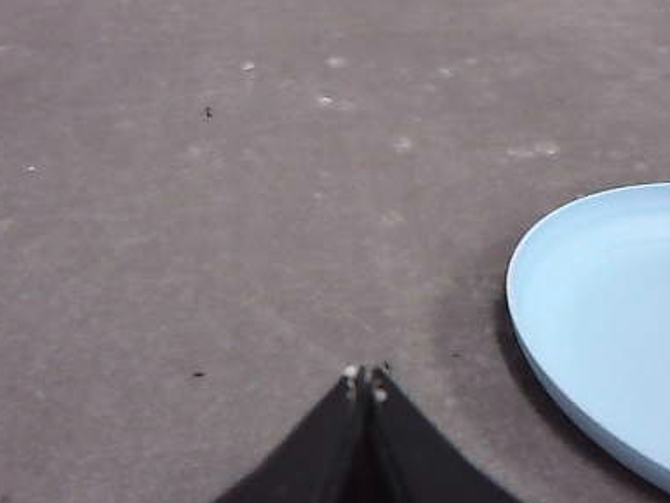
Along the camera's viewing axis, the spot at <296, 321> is 34 cm out.
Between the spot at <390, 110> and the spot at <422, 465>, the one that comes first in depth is the spot at <422, 465>.
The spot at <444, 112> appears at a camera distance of 52 cm.
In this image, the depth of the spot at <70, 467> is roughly 27 cm.
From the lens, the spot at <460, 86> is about 56 cm away.
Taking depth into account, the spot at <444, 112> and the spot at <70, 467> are 34 cm apart.
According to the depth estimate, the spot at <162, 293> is 35 cm from the camera.
